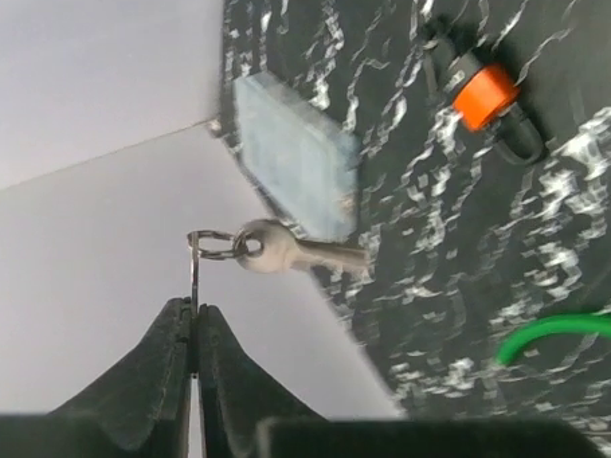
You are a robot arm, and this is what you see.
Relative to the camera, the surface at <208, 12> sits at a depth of 838 millimeters.
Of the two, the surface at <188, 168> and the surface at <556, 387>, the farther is the surface at <188, 168>.
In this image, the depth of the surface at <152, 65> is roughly 852 millimeters.
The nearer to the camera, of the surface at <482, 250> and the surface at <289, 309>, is the surface at <482, 250>.
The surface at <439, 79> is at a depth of 475 millimeters.
